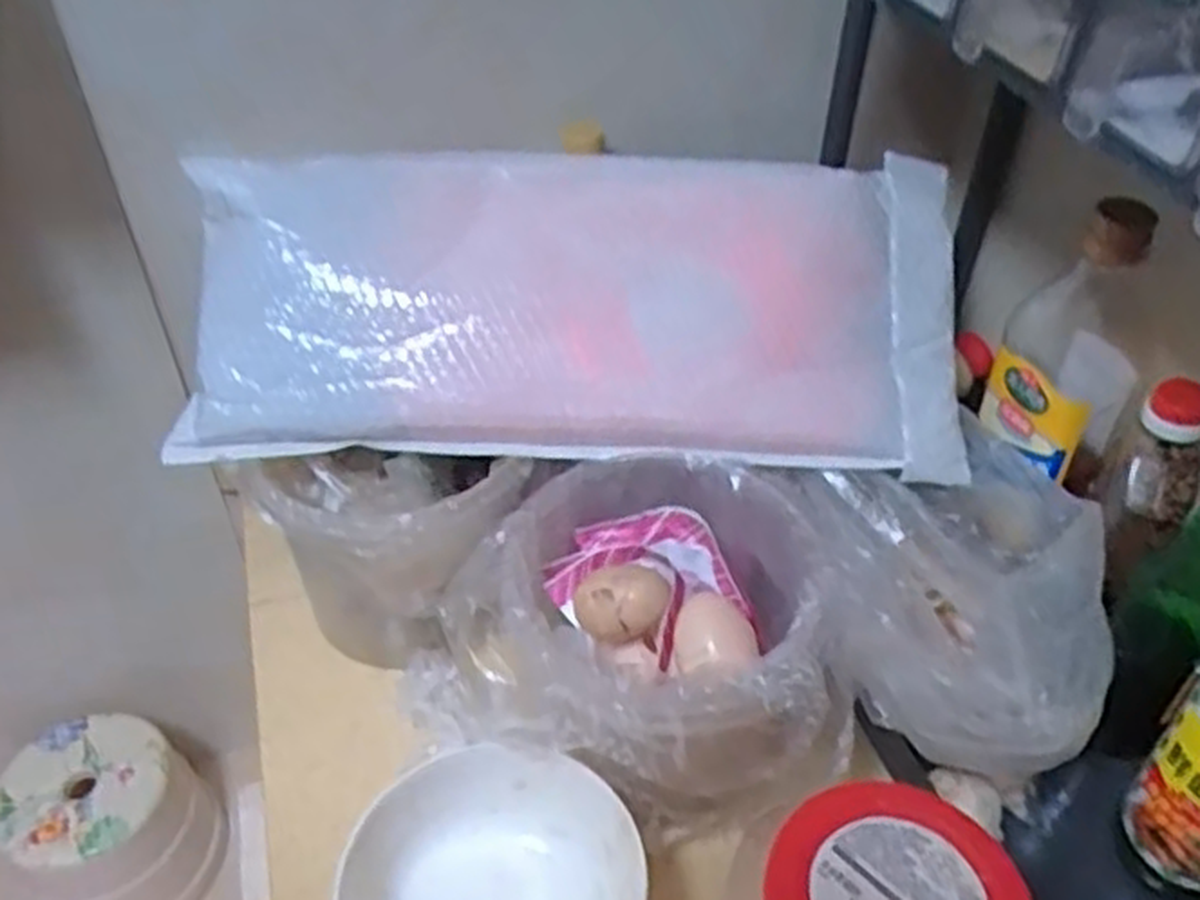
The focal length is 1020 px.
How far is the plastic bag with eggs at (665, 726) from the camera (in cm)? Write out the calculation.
Opposite edges: (404, 686), (850, 686)
Actual span: about 25.0 cm
Span in the image = 850 - 404 = 446 px
Distance = focal length * actual span / span in the image = 1020 * 25.0 / 446 = 57.2 cm
